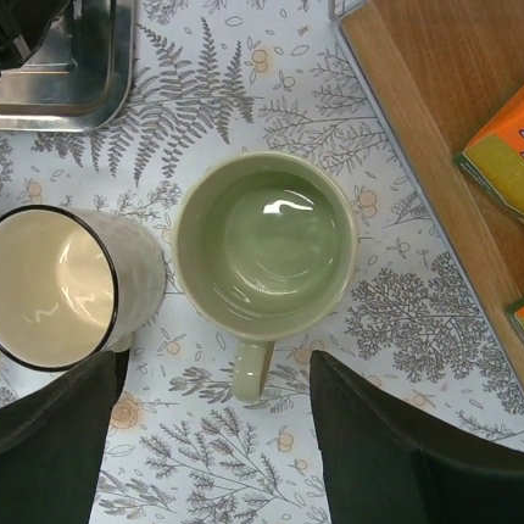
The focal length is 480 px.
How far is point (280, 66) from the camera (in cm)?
29.0
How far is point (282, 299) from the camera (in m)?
0.301
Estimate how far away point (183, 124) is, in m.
0.309
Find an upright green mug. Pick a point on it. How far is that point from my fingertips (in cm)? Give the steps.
Where the fingertips would meet: pixel (211, 359), depth ≈ 14.9 cm
Upright green mug: pixel (266, 245), depth ≈ 30.2 cm
Forward = object depth - fingertip depth = 30.2 - 14.9 = 15.3 cm
Right of the fingertips ≈ 3.3 cm
Down from the fingertips ≈ -5.2 cm
Distance = sqrt(forward^2 + right^2 + down^2) = sqrt(15.3^2 + 3.3^2 + (-5.2)^2) = 16.5 cm
